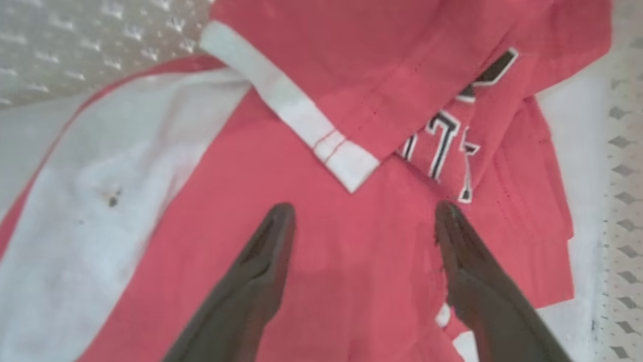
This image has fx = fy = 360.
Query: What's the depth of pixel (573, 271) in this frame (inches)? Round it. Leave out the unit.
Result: 6
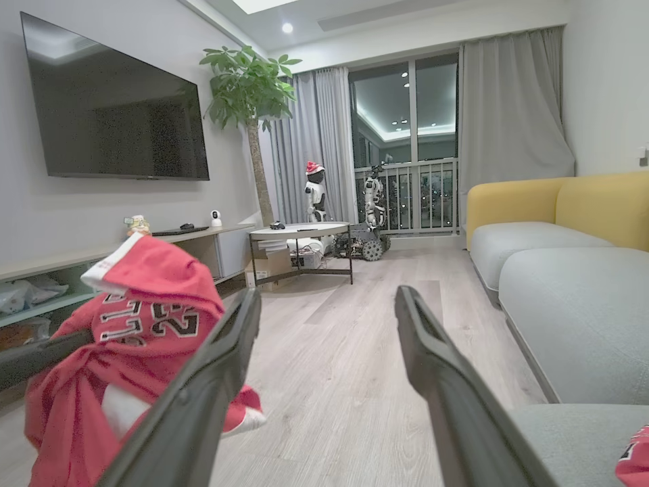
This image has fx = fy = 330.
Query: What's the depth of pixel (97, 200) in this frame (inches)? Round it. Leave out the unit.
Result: 74
